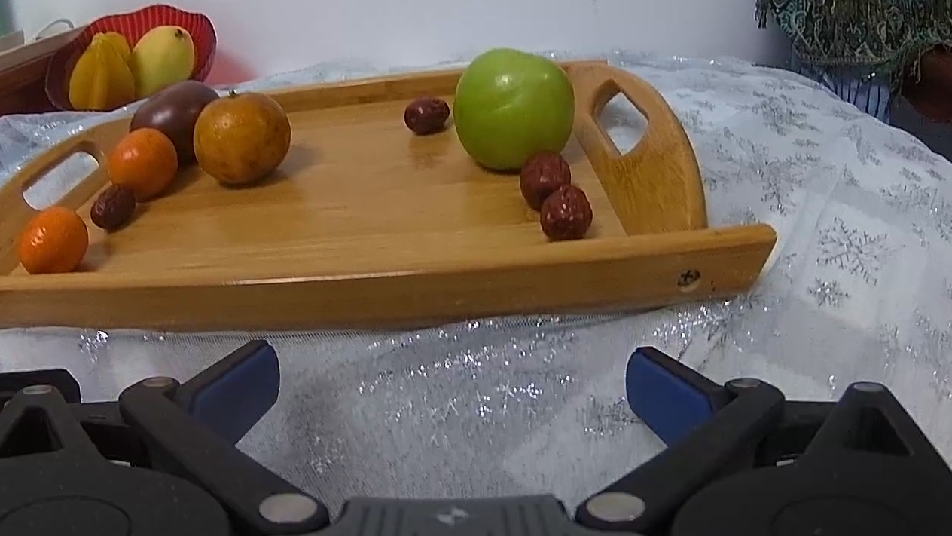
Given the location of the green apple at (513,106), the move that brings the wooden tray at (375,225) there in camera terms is 60 mm right, 53 mm up and 8 mm forward.
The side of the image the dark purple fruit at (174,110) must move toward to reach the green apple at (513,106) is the right.
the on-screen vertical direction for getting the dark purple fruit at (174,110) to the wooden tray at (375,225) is down
